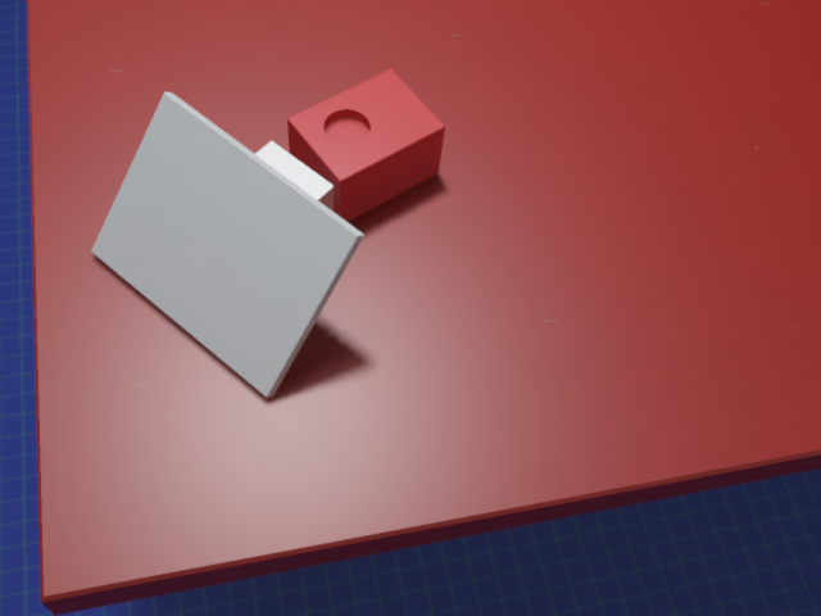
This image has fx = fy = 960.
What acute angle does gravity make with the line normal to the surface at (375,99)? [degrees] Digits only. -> 0
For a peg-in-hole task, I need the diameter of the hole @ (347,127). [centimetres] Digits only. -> 3
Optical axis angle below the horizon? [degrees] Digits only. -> 59
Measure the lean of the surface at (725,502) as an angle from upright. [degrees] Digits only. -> 90
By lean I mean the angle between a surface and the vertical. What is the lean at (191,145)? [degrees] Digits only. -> 44
